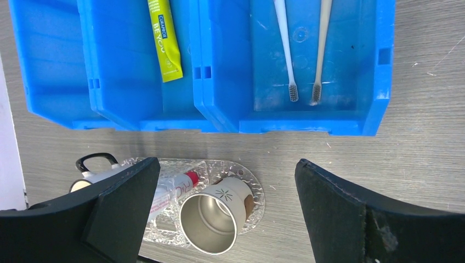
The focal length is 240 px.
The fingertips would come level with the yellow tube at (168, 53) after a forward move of 22.4 centimetres.
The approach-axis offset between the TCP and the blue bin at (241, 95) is 13.3 centimetres.
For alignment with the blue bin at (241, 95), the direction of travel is right.
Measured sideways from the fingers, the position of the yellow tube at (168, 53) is 8.3 centimetres to the left.
